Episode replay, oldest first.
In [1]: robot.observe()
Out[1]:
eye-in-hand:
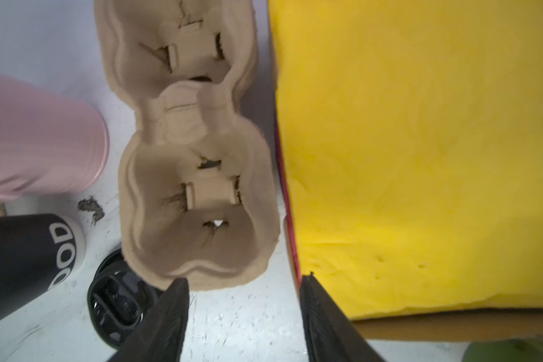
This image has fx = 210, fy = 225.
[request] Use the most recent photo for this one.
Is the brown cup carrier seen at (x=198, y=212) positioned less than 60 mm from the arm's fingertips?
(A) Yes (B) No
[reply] B
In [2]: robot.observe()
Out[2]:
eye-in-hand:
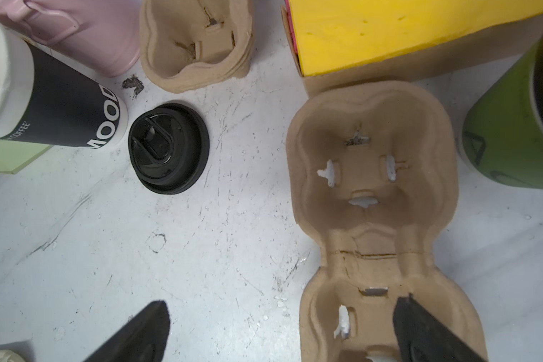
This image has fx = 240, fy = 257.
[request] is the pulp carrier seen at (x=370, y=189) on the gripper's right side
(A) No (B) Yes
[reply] B
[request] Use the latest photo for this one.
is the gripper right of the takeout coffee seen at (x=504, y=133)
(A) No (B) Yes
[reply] A
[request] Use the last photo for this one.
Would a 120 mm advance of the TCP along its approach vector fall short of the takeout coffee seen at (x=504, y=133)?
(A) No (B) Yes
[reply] A
